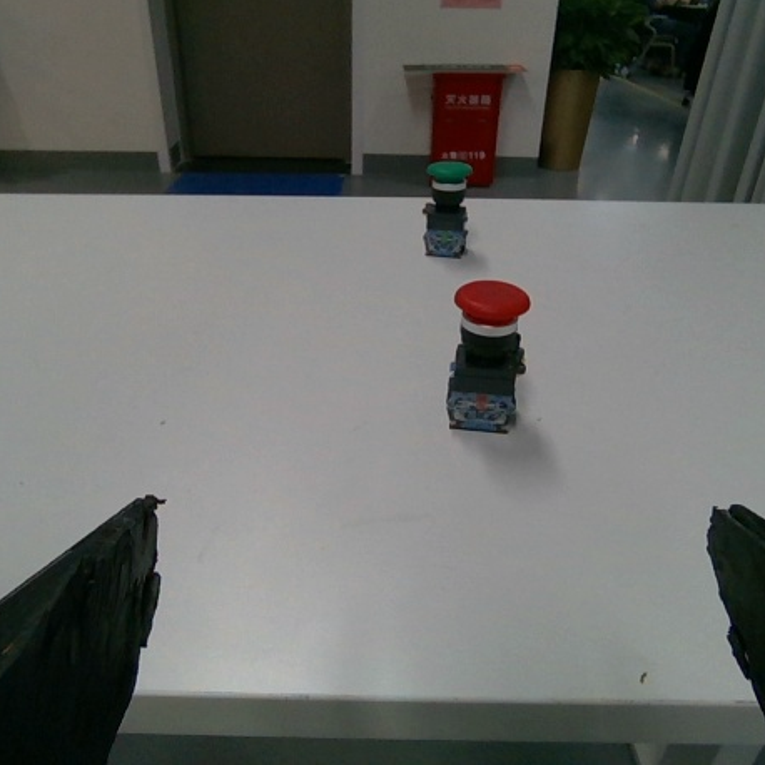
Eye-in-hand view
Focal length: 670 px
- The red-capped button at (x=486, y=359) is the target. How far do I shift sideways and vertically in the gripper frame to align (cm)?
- It's 5.1 cm to the right and 9.4 cm down.
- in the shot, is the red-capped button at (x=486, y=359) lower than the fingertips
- No.
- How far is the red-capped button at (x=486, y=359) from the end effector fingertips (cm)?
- The gap is 24.6 cm.
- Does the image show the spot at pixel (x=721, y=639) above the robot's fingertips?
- No.
